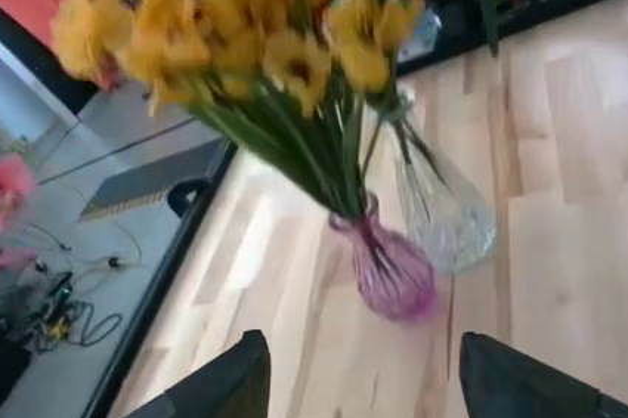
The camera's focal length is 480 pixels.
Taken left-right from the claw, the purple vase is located 40mm to the right.
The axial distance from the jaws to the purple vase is 230mm.
